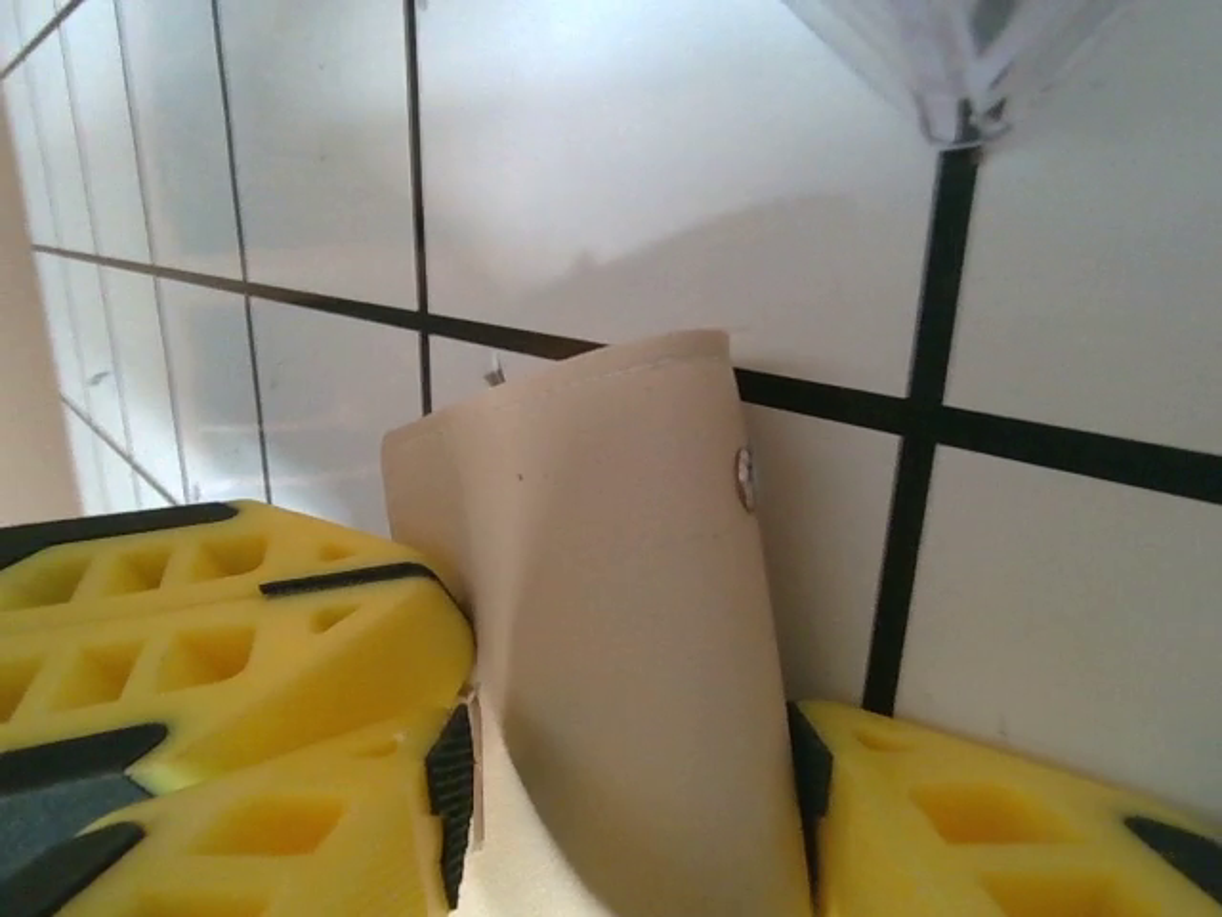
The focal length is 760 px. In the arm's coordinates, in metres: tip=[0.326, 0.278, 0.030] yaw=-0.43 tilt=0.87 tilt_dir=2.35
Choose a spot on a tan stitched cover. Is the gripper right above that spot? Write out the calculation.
Tan stitched cover: at (575, 495)
Going straight down, the gripper lands at: (627, 745)
Gap right in the image ≈ -0.003 m
Gap up in the image ≈ 0.032 m
Image right, in the arm's axes = (cos(yaw), sin(yaw)) = (cos(-0.43), sin(-0.43)) = (0.909, -0.417)
Image up, in the arm's axes = (-sin(yaw), cos(yaw)) = (0.417, 0.909)
Move = gap right × image right + gap up × image up = -0.003 × (0.909, -0.417) + 0.032 × (0.417, 0.909) = (0.011, 0.030) m
Goal = tip + move = (0.326, 0.278) + (0.011, 0.030) = (0.337, 0.308) m
Distance to move = √(0.011² + 0.030²) = 0.032 m
Lined up (within 0.02 m)? 0.032 ≥ 0.02, so no
